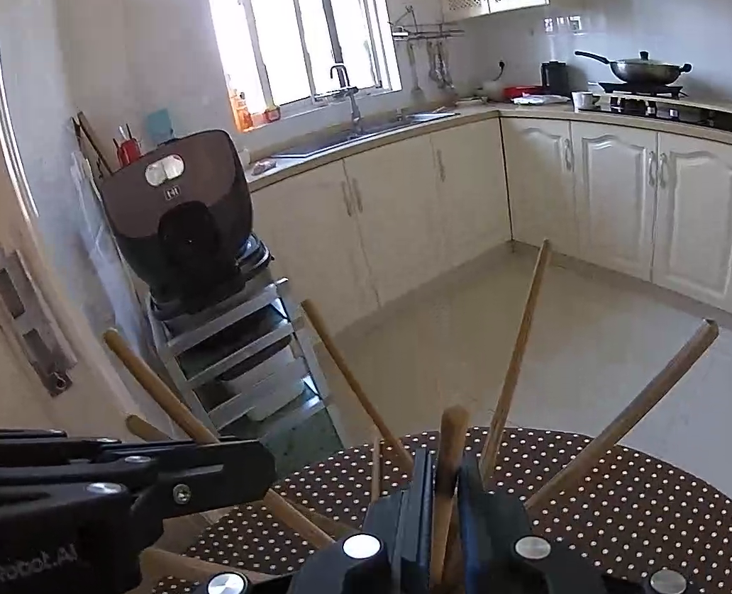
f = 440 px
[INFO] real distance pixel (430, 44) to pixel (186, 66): 1.4 meters
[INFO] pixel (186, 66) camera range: 1.6 meters
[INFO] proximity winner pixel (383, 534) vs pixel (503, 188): pixel (383, 534)
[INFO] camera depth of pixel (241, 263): 0.9 meters
